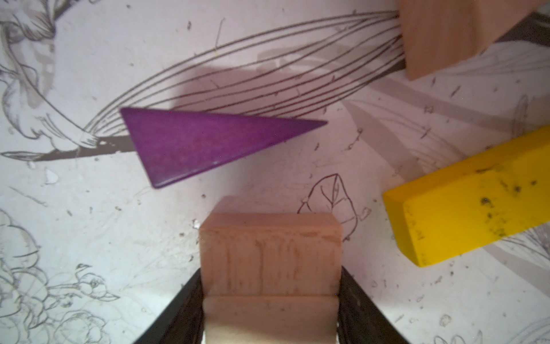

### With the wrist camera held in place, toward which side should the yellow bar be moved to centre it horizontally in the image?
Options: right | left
left

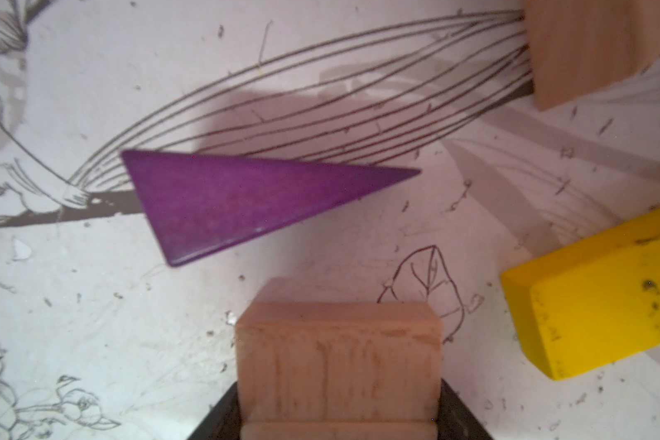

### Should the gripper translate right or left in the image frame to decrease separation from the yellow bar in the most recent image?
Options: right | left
right

